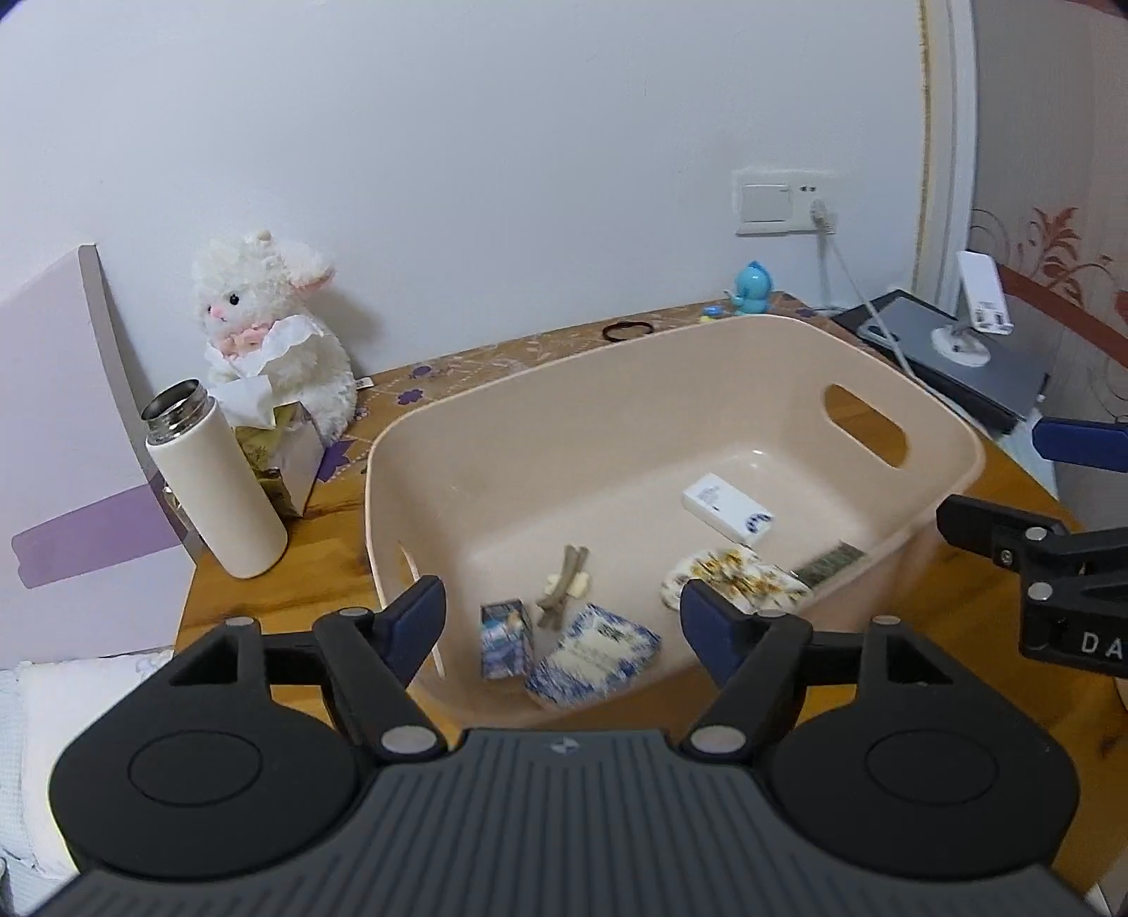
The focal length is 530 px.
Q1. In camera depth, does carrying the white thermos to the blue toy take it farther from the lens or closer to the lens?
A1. Farther.

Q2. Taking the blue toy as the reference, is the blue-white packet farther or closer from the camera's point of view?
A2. Closer.

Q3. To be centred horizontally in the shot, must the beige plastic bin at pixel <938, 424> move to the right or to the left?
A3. Left.

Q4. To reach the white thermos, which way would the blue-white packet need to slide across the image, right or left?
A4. Left.

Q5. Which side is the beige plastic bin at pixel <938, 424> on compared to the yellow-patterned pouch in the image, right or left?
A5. Right.

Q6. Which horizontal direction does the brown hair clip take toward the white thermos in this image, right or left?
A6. Left.

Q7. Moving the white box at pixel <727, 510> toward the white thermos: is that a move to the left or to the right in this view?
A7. Left.

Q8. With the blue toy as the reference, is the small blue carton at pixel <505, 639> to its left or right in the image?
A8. Left.

